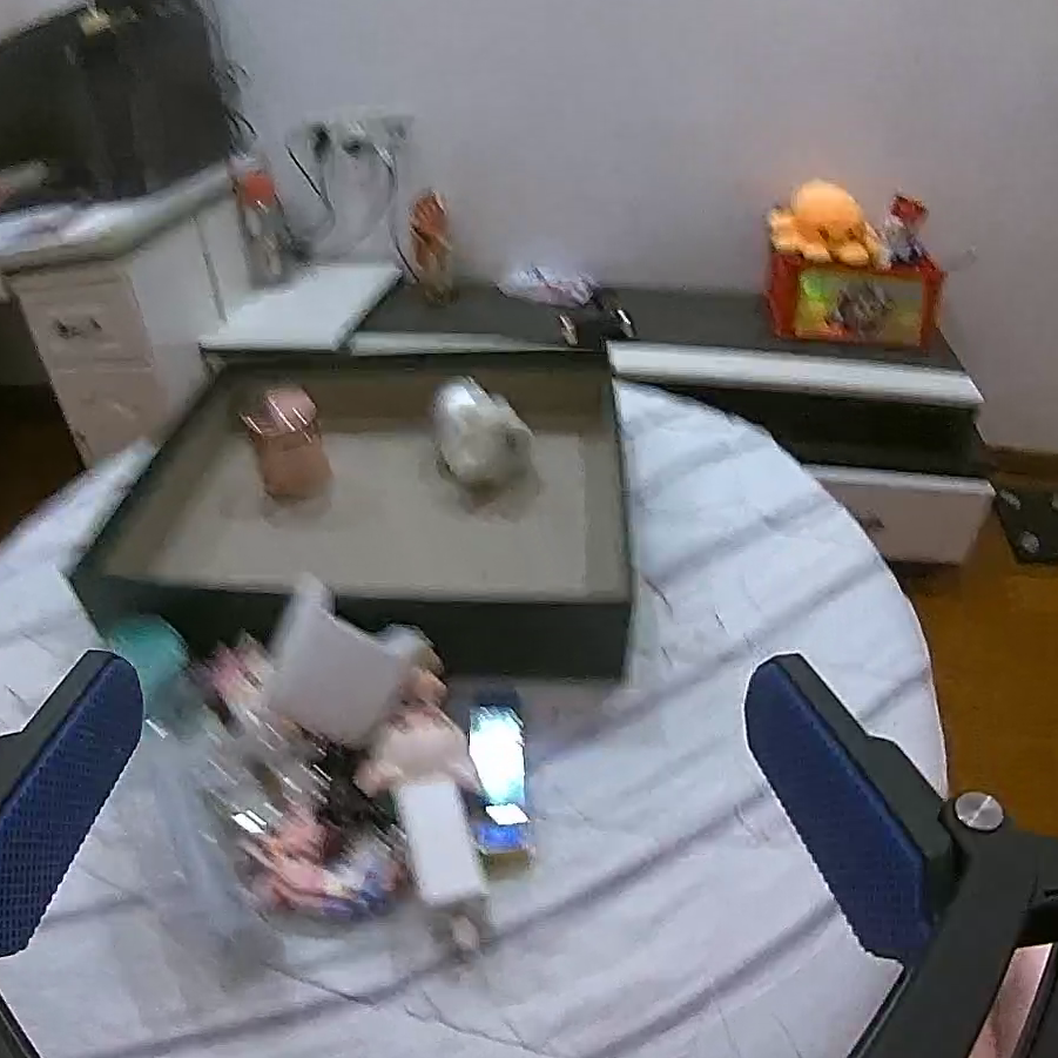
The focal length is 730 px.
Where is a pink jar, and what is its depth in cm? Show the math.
Position in the image: (285, 447)
Edge pixels: (271, 387), (306, 500)
Size in the image = sqrt((306 - 271)**2 + (500 - 387)**2) = 118 px
Actual size ~ 7.5 cm
Depth = focal length * actual size / size in the image = 730 * 7.5 / 118 = 46.4 cm
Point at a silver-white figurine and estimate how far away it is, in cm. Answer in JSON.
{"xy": [479, 436], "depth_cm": 42.2}
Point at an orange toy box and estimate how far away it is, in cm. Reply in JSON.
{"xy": [853, 292], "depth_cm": 112.4}
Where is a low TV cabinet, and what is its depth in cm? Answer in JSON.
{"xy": [794, 381], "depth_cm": 109.2}
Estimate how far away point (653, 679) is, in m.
0.31
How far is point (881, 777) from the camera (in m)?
0.07
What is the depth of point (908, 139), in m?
1.11
